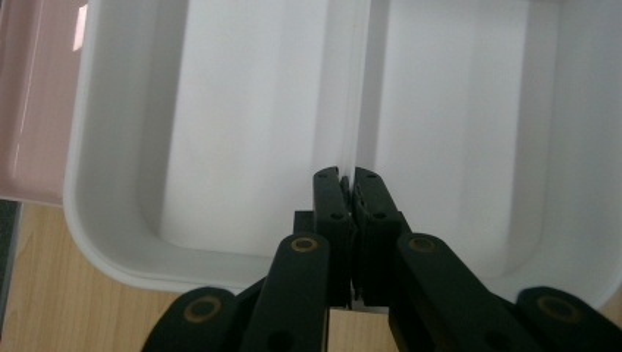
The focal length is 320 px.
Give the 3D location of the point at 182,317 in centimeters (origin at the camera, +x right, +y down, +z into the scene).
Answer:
(-2.2, 2.5, 5.5)

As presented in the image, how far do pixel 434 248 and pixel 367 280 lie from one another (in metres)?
0.020

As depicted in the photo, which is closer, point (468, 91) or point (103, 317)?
point (468, 91)

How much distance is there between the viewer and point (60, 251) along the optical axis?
34.2 centimetres

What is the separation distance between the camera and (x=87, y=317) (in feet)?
1.091

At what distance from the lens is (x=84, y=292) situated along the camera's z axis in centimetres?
33.5

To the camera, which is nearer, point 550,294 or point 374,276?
point 550,294

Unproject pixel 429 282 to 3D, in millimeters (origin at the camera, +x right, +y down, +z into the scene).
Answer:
(22, 20, 61)

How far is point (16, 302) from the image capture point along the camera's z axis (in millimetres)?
347

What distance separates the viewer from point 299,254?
70 millimetres

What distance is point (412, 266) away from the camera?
0.214ft

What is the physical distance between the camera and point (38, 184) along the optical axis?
0.261m

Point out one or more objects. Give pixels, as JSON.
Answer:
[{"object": "tray", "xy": [242, 132]}]

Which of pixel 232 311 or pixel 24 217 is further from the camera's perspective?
pixel 24 217

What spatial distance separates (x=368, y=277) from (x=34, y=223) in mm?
419

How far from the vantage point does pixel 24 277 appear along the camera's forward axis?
0.347 meters

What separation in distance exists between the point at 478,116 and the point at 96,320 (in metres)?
0.398

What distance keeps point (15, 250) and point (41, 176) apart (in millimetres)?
162
